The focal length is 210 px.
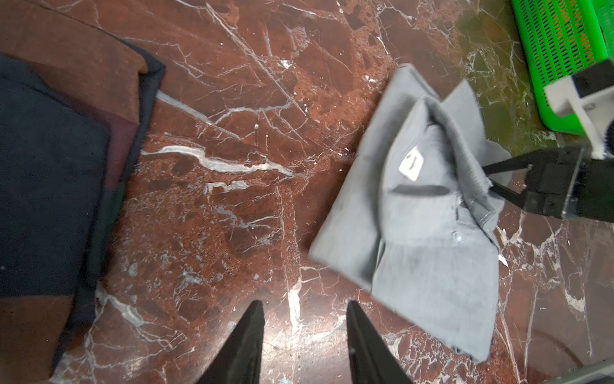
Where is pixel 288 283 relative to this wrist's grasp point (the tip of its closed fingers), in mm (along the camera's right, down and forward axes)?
(-15, 27, 102)

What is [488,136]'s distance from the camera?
351 mm

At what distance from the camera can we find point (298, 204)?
21.3 centimetres

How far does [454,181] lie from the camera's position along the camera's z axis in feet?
0.90

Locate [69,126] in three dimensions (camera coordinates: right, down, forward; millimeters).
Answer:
(-144, -37, 131)

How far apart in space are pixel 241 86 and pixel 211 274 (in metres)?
0.17

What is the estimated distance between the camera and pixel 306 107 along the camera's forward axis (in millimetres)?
236

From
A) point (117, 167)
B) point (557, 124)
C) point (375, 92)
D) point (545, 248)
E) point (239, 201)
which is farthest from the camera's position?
point (557, 124)

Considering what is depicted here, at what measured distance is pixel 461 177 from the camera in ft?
0.88

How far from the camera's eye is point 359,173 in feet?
0.75

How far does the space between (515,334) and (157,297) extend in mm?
430

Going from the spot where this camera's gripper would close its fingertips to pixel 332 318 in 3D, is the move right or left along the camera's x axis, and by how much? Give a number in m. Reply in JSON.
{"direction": "right", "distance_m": 0.026}

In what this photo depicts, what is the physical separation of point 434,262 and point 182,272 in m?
0.25

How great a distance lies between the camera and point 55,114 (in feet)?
0.42

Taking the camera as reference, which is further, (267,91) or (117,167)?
(267,91)

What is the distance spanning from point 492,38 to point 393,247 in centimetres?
46.4

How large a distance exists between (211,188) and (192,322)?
0.324 feet

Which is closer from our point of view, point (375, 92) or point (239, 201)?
point (239, 201)

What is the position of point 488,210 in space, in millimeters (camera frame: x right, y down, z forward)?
(227, 22, 268)

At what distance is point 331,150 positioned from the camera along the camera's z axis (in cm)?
23.8

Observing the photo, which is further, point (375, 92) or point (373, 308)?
point (375, 92)

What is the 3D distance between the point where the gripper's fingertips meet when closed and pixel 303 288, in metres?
0.11

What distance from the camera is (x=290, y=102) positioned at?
230 mm

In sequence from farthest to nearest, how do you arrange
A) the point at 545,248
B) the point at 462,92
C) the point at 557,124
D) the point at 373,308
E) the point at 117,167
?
the point at 557,124
the point at 545,248
the point at 462,92
the point at 373,308
the point at 117,167

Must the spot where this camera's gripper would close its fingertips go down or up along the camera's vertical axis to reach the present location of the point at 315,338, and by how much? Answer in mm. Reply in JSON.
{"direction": "down", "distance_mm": 74}

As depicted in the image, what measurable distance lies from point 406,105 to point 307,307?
0.25 metres

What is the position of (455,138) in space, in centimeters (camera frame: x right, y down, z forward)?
(17.6, -5.8, 25.3)
